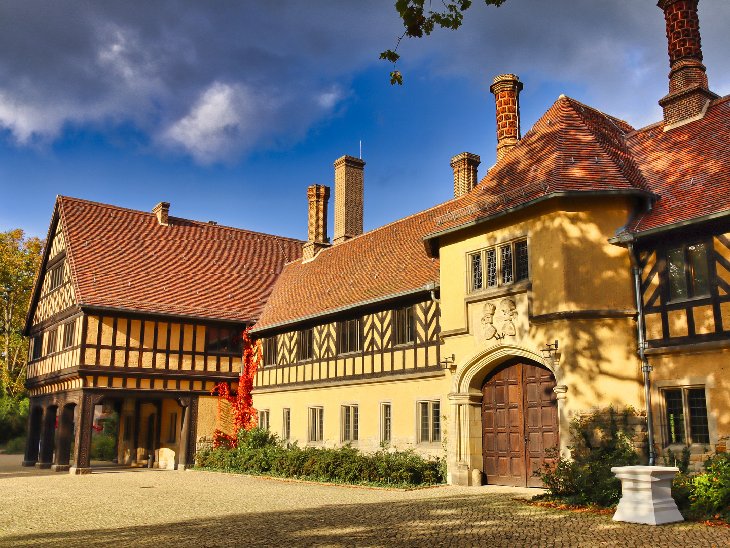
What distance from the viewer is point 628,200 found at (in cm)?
1299

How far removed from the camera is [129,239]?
26.2 metres

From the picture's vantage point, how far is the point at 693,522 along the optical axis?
9.15 metres

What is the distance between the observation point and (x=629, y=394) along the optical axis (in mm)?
12025

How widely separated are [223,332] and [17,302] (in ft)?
68.4

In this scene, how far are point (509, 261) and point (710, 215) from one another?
4.18 m

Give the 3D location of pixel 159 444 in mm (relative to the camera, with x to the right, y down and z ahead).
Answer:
(-7986, 6647, 26012)

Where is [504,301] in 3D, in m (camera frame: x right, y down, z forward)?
(2.92, 0.58, 13.91)

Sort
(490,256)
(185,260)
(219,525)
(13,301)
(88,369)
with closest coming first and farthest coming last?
(219,525) → (490,256) → (88,369) → (185,260) → (13,301)

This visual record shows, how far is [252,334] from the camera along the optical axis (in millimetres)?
25346

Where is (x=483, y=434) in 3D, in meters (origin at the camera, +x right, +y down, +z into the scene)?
(2.66, 3.59, 14.91)

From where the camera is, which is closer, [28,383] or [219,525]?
[219,525]

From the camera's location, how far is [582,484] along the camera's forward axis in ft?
35.1

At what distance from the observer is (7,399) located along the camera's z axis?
134 feet

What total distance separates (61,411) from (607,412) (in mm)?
19054

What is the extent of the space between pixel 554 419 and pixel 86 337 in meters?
15.6

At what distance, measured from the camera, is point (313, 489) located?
1512 centimetres

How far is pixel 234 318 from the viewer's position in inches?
990

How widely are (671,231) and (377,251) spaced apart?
1128 cm

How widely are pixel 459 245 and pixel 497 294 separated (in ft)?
6.05

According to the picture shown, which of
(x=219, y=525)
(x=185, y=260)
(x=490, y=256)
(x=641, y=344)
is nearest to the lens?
(x=219, y=525)

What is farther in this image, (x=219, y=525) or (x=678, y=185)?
(x=678, y=185)

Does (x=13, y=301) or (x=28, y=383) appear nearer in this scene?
(x=28, y=383)
